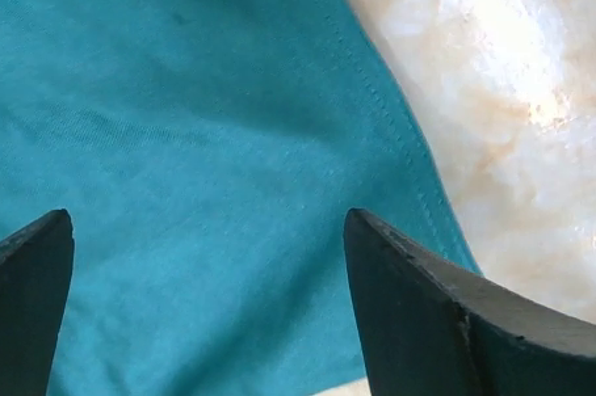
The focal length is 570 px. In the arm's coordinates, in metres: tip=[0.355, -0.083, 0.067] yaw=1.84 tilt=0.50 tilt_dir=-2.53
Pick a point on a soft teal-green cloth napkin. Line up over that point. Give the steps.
Soft teal-green cloth napkin: at (47, 32)
Spot straight below the gripper: (235, 147)
Error right in the picture ≈ -0.062 m
Error up in the picture ≈ 0.037 m
Picture right, in the arm's axes = (cos(yaw), sin(yaw)) = (cos(1.84), sin(1.84)) = (-0.266, 0.964)
Picture up, in the arm's axes = (-sin(yaw), cos(yaw)) = (-0.964, -0.266)
Move = error right × picture right + error up × picture up = -0.062 × (-0.266, 0.964) + 0.037 × (-0.964, -0.266) = (-0.019, -0.070) m
Goal = tip + move = (0.355, -0.083) + (-0.019, -0.070) = (0.336, -0.153) m
Distance to move = √((-0.019)² + (-0.070)²) = 0.073 m
Already lined up (within 0.02 m)? 0.073 ≥ 0.02, so no
